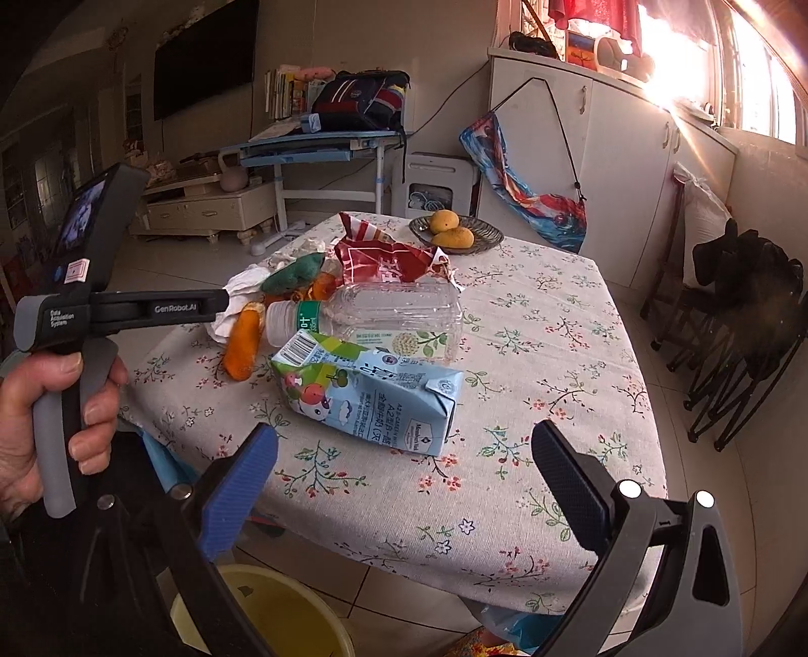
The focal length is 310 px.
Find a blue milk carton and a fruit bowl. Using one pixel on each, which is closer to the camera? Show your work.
Blue milk carton: at (383, 397), depth ≈ 18.6 cm
Fruit bowl: at (484, 231), depth ≈ 50.8 cm
Compare the depths: 18.6 < 50.8
Closer to the camera: blue milk carton
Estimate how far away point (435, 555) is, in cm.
14.5
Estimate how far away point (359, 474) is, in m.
0.18
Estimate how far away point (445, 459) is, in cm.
19.3
